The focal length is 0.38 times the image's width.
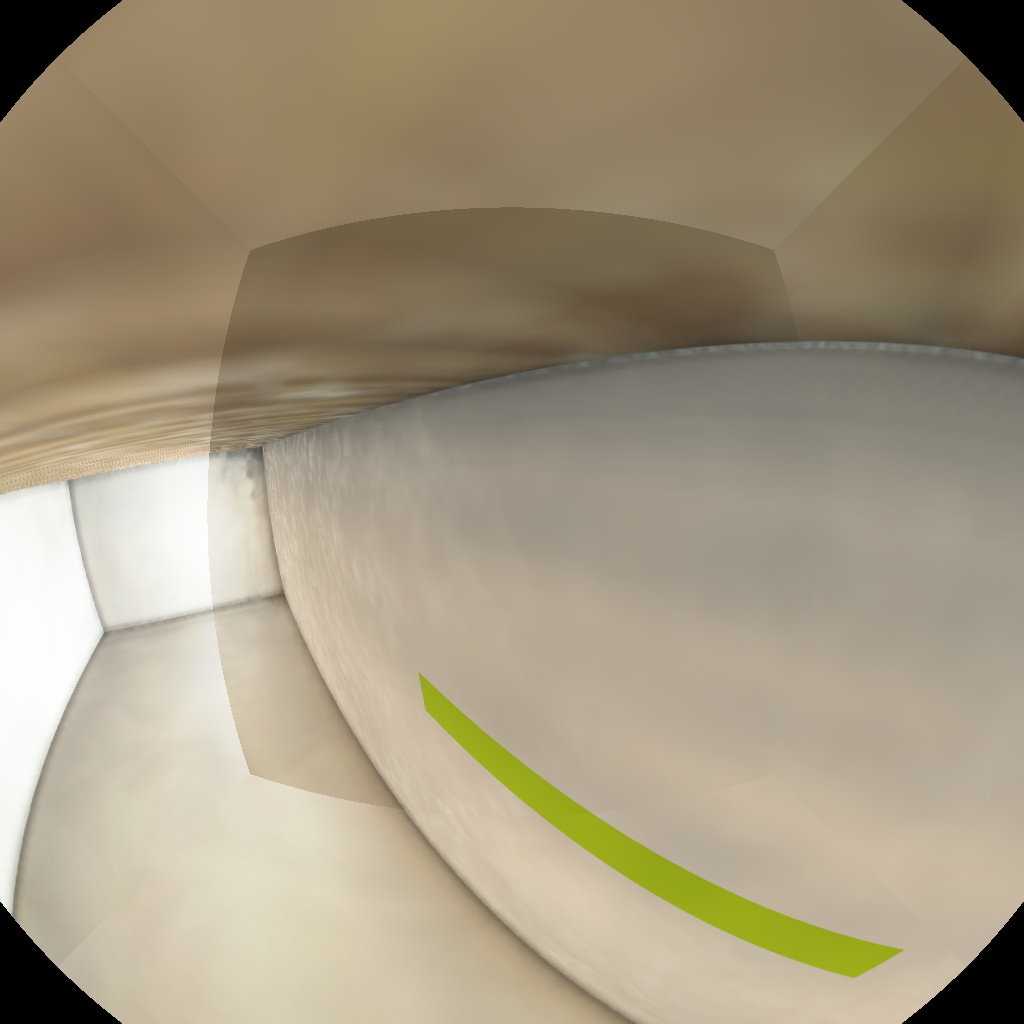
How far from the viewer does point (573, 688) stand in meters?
0.163

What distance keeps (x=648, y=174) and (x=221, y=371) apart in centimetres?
11.2

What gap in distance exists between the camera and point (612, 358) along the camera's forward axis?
0.121 m

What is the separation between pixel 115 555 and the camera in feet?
3.430

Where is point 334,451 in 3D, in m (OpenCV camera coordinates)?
(-0.203, -0.069, 0.407)

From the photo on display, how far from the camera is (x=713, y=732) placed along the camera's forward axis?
10.9 cm

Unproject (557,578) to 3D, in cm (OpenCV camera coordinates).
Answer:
(1.9, 2.8, 16.0)

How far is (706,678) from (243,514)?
185.2cm

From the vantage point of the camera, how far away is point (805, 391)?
0.076 m

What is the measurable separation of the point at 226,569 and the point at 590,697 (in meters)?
1.848

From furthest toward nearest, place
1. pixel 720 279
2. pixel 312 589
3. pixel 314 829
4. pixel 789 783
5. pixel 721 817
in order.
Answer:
1. pixel 312 589
2. pixel 314 829
3. pixel 721 817
4. pixel 789 783
5. pixel 720 279

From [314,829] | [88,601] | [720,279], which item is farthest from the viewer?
[88,601]

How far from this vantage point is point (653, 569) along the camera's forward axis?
12.3 cm

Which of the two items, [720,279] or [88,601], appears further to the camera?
[88,601]

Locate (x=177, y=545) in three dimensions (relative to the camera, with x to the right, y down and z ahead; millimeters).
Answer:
(-1471, 147, 1255)

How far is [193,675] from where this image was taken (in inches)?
35.26

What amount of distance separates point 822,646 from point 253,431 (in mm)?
497

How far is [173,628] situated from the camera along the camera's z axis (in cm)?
116.1

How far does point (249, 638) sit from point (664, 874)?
1.531 m

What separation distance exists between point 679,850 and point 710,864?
0.018 metres

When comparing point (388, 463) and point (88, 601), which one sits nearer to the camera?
point (388, 463)

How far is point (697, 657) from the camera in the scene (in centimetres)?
11.3

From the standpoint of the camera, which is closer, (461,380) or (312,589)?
(461,380)
